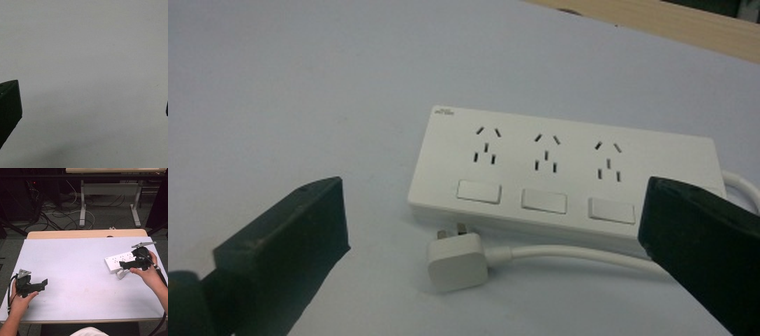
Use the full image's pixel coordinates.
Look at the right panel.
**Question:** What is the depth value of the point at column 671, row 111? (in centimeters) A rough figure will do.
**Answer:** approx. 26 centimeters

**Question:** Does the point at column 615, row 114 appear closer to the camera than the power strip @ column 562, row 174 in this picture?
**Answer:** no

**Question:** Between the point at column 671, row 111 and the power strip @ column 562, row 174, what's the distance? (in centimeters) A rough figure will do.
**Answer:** approx. 14 centimeters

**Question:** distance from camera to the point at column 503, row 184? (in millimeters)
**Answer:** approx. 212 millimeters

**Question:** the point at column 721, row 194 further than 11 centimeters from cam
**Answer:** yes

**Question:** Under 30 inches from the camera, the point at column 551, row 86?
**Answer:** yes

